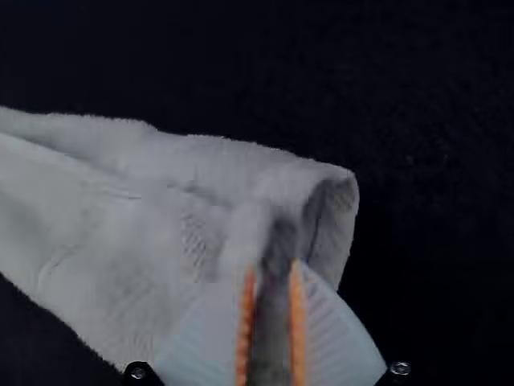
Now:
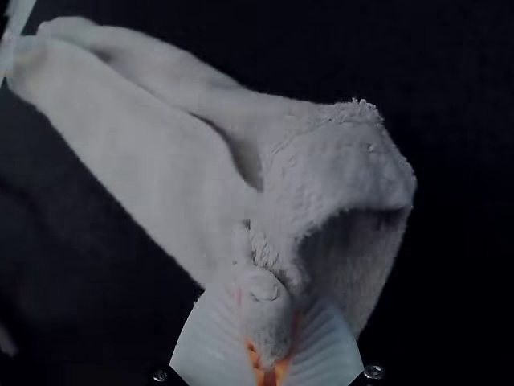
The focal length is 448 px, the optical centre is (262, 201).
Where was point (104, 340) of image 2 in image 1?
out of view
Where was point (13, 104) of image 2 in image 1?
out of view
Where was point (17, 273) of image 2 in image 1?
out of view
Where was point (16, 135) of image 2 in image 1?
out of view
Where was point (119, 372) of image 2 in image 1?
out of view
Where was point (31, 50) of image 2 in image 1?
out of view
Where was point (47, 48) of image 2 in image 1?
out of view
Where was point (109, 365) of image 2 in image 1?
out of view
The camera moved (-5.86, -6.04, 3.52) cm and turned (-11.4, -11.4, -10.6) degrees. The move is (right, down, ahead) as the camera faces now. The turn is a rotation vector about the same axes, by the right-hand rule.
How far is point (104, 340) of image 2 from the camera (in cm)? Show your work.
In image 1: out of view, so can't triangulate
Depth ≈ 27.7 cm
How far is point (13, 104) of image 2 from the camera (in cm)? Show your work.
In image 1: out of view, so can't triangulate
Depth ≈ 46.2 cm
